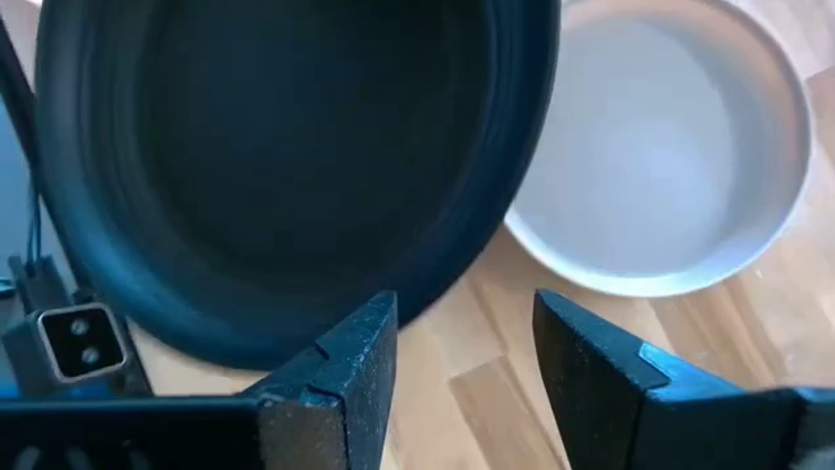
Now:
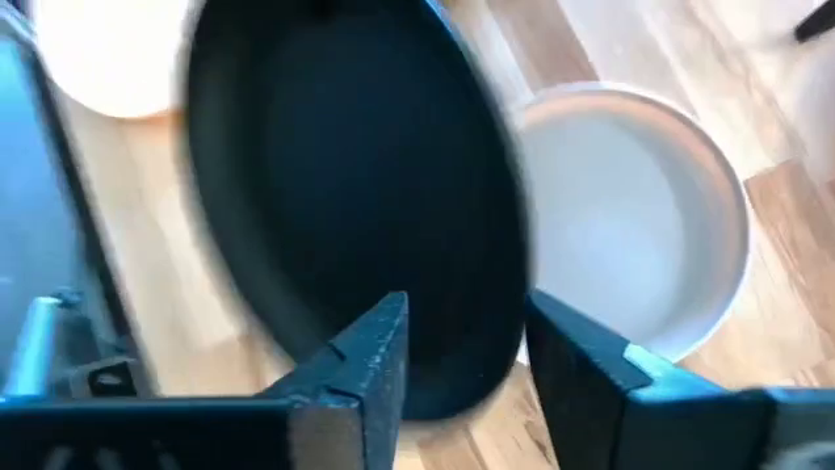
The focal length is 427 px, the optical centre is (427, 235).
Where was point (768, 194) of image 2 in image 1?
[823, 99]
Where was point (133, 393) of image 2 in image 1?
[108, 346]
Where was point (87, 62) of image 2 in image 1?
out of view
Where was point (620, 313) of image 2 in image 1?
[672, 228]
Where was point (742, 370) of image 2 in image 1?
[803, 282]
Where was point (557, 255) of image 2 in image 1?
[603, 169]
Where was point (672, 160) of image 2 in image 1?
[723, 64]
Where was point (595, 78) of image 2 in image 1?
out of view
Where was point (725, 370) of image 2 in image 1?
[782, 284]
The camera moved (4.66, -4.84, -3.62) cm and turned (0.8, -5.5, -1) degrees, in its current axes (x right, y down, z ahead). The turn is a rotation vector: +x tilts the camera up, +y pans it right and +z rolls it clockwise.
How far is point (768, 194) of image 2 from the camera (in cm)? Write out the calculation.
Same point in image 1: (823, 99)
Lens distortion: small
Without the rotation = (823, 99) rotated by (-0.8, 5.5, 1) degrees = (907, 100)
Parallax in x = 907 - 768 = 139 px
Pixels from centre = 907 - 427 = 480 px
Depth = (focal length * move right - pixels from centre * move ahead) / parallax = (427 * 4.66 - 480 * (-3.62)) / 139 = (1989.82 - (-1737.6)) / 139 = 3727.42 / 139 = 26.8 cm
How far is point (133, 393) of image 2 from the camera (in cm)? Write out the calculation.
Same point in image 1: (108, 346)
Lens distortion: small
Without the rotation = (108, 346) rotated by (-0.8, 5.5, 1) degrees = (165, 340)
Parallax in y = 340 - 393 = -53 px
Pixels from centre = 340 - 235 = 105 px
Depth = (focal length * move down - pixels from centre * move ahead) / parallax = (427 * (-4.84) - 105 * (-3.62)) / (-53) = (-2066.68 - (-380.1)) / (-53) = -1686.58 / (-53) = 31.8 cm
